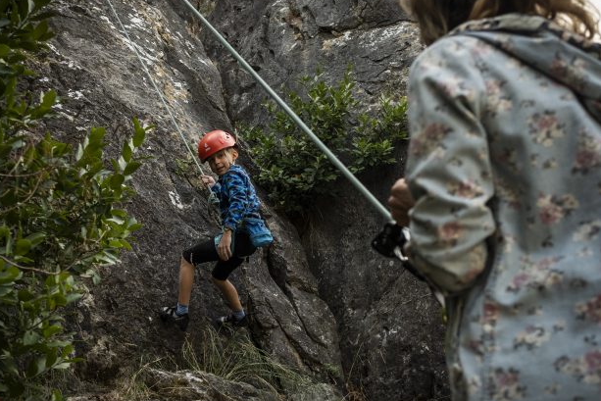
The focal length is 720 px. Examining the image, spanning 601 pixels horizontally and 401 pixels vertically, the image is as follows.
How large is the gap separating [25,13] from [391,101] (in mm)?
4771

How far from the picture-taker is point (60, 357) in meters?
3.19

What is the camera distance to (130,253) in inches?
210

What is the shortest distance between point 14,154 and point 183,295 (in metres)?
2.39

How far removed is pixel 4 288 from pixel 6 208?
0.58 metres

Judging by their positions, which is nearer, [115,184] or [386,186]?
[115,184]

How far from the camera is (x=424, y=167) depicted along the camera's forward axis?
5.27ft

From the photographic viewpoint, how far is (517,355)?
5.01 feet

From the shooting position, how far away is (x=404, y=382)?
5.75 m

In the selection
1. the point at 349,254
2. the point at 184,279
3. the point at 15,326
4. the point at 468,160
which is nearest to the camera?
the point at 468,160

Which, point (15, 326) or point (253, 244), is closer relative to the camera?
point (15, 326)

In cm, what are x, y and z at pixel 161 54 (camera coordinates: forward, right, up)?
(785, -154, 161)

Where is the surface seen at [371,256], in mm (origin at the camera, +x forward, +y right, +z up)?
(6561, 644, -510)

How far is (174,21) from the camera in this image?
344 inches

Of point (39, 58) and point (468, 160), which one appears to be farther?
point (39, 58)

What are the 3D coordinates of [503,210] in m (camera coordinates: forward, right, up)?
(1.63, 0.46, -0.02)

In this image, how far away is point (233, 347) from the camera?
217 inches

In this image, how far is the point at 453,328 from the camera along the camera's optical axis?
1.68 meters

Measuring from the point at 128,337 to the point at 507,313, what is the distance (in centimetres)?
386

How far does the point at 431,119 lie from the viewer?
162 centimetres

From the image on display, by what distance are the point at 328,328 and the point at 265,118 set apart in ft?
8.71

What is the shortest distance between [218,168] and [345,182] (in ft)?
5.72

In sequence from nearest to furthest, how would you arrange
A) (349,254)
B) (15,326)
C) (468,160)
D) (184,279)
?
(468,160) < (15,326) < (184,279) < (349,254)
